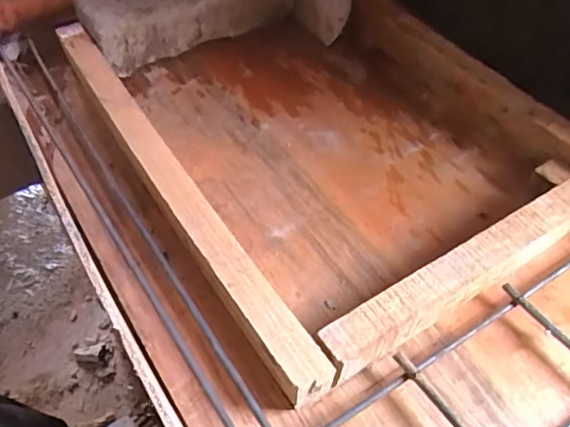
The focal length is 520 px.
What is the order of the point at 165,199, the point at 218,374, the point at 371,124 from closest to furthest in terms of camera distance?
the point at 218,374 → the point at 165,199 → the point at 371,124

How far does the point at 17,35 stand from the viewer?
0.752 m

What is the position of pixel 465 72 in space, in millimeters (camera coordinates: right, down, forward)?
(223, -174, 650)

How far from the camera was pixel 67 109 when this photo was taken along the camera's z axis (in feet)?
2.132

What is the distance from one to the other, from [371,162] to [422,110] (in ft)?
0.521

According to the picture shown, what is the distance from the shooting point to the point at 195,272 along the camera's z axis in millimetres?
531

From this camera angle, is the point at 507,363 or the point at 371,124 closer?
the point at 507,363

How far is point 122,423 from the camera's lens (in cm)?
123.4

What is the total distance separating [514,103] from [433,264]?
0.266 meters

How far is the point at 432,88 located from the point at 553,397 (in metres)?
0.413

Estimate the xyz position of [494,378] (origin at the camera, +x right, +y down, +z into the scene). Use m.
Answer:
(0.185, 0.145, 0.463)

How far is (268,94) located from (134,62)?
18.5 cm

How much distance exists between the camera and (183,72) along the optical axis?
2.341 feet

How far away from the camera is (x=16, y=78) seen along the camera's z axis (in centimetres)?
68.9

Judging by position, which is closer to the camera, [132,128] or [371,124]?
[132,128]

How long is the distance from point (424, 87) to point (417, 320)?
15.05 inches

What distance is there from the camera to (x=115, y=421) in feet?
4.093

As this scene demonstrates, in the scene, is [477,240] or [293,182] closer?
[477,240]

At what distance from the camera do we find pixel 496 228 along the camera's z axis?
1.604 ft

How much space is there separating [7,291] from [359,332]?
1.417 meters

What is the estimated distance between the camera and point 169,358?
460 millimetres

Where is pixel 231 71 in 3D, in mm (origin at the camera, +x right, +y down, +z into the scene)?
(-74, -197, 722)

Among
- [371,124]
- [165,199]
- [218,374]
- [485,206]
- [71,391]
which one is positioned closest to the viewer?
[218,374]
